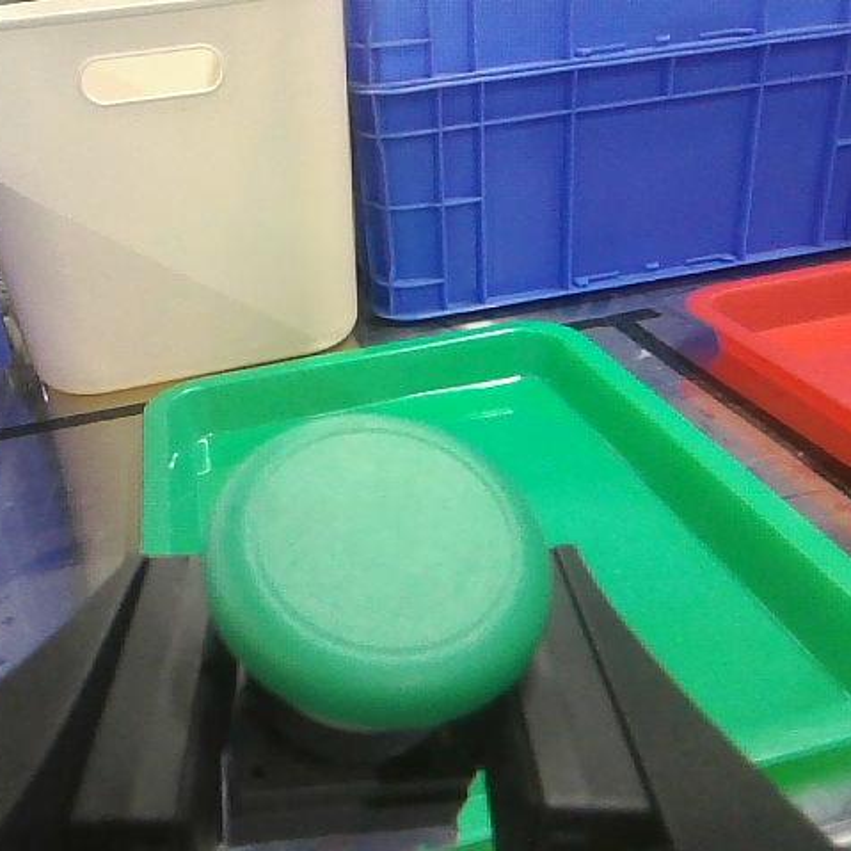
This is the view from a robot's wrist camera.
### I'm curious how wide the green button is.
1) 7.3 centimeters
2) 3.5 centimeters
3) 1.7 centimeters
2)

